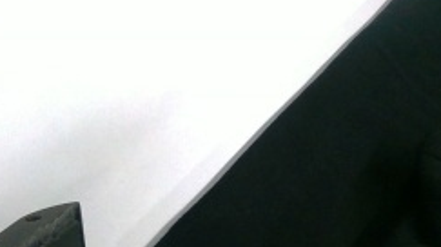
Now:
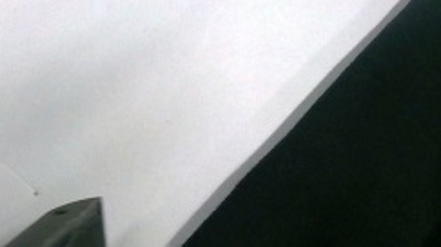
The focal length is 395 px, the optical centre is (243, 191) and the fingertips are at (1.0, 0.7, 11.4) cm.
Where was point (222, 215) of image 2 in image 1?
out of view
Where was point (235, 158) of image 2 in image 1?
[173, 207]
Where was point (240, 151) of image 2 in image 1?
[178, 200]
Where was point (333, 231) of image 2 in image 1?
out of view
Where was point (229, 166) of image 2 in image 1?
[169, 213]
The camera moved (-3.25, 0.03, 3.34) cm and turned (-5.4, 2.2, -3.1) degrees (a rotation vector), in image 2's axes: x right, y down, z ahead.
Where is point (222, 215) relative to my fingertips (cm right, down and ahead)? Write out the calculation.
In image 1: out of view, so can't triangulate
Depth: about 12.0 cm
Right of the camera = (x - centre x) * depth / focal length = (222 - 243) * 12.0 / 395 = -0.6 cm
Down from the camera = (y - centre y) * depth / focal length = (215 - 191) * 12.0 / 395 = 0.7 cm
From the fingertips = (right, down, depth) - fingertips = (-0.6, 0.7, 12.0) - (1.0, 0.7, 11.4) = (-1.6, 0.0, 0.6) cm
Between the fingers? maybe
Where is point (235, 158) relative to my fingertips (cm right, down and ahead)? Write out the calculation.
In image 1: (173, 207)
Lens distortion: small
Without the rotation = (173, 207) rotated by (5.4, -2.2, 3.1) degrees = (157, 165)
Shift in x = 157 - 235 = -78 px
Pixels from centre = 157 - 243 = -86 px
Depth = (focal length * move right - pixels from centre * move ahead) / shift = (395 * (-3.25) - (-86) * 3.34) / (-78) = (-1283.75 - (-287.24)) / (-78) = -996.51 / (-78) = 12.8 cm
Right of the camera = (x - centre x) * depth / focal length = (235 - 243) * 12.8 / 395 = -0.3 cm
Down from the camera = (y - centre y) * depth / focal length = (158 - 191) * 12.8 / 395 = -1.1 cm
From the fingertips = (right, down, depth) - fingertips = (-0.3, -1.1, 12.8) - (1.0, 0.7, 11.4) = (-1.3, -1.8, 1.4) cm
Between the fingers? no
